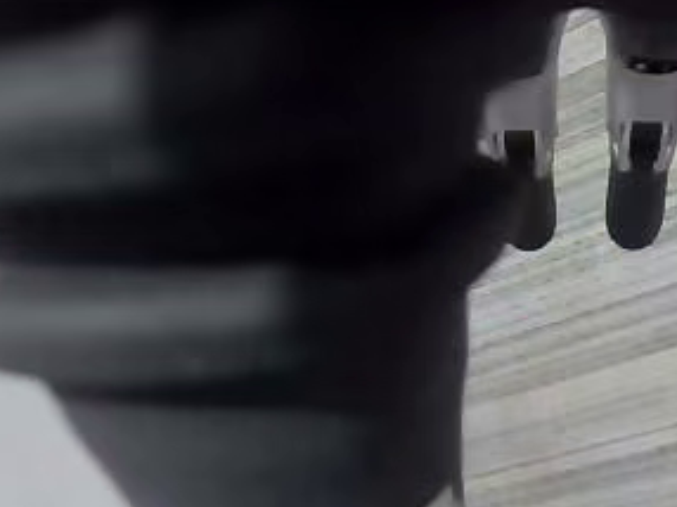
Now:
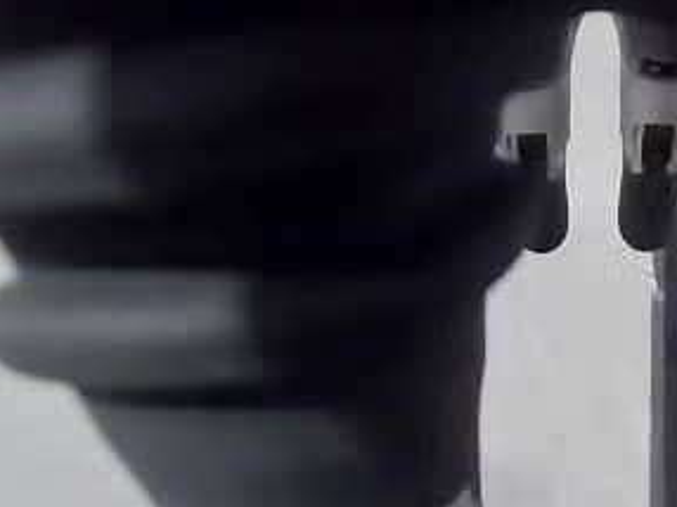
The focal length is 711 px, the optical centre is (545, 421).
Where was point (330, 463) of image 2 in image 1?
on the gripper
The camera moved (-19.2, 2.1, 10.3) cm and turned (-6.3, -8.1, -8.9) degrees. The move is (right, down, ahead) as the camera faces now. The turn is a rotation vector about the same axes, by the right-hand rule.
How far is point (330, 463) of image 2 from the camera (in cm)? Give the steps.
Match in image 1: it moves with the camera, so can't triangulate
Estimated depth ≈ 5.8 cm
